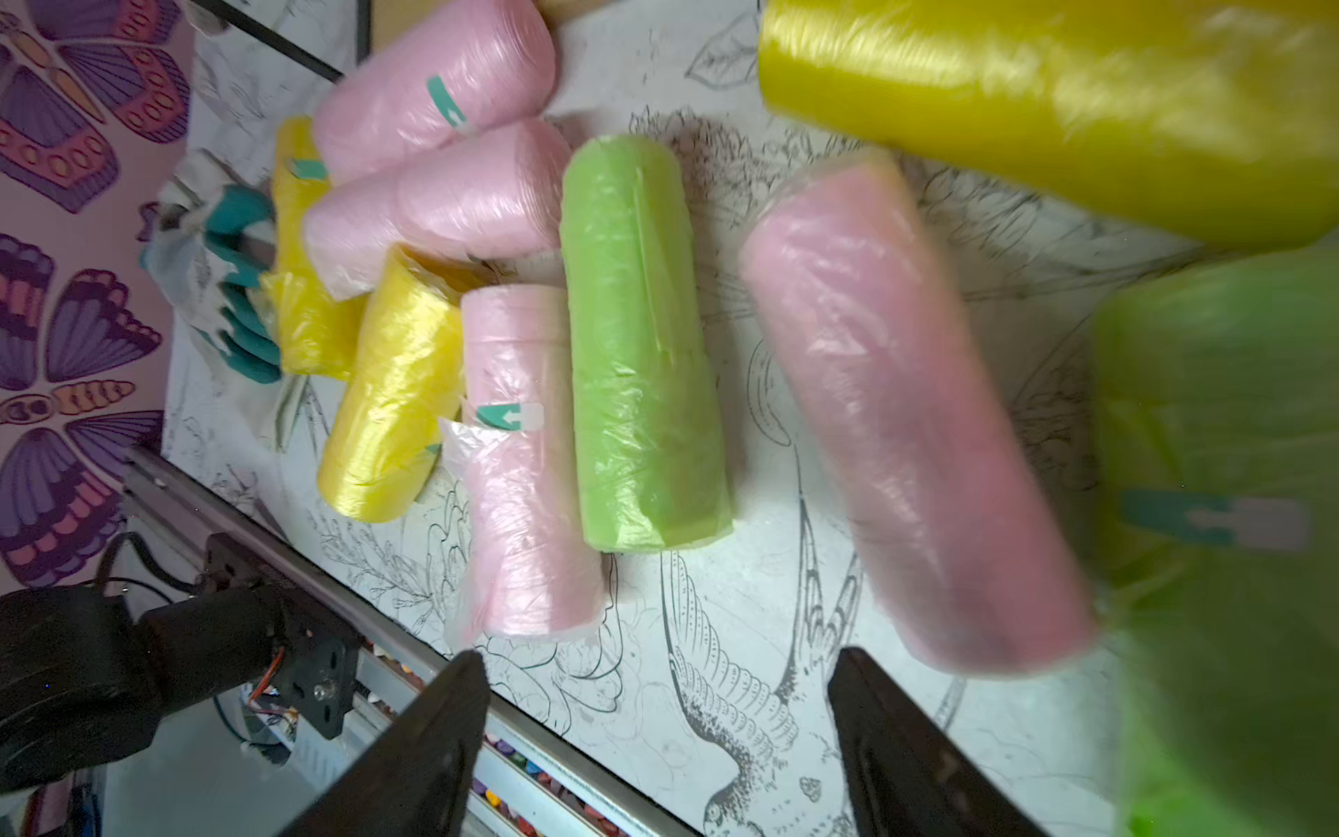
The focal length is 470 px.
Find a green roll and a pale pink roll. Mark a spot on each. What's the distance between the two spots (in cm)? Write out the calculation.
Green roll: pixel (644, 379), depth ≈ 16.1 cm
Pale pink roll: pixel (978, 585), depth ≈ 11.9 cm
Gap in the image plane ≈ 10.0 cm
Depth gap = 16.1 - 11.9 = 4.2 cm
Straight-line distance = √(gap in the image plane² + depth gap²) = √(10.0² + 4.2²) = 10.8 cm
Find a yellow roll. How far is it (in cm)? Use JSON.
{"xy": [1151, 109], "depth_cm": 10.4}
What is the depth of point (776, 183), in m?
0.187
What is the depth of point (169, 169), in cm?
47.4
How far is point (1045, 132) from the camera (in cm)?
11.7
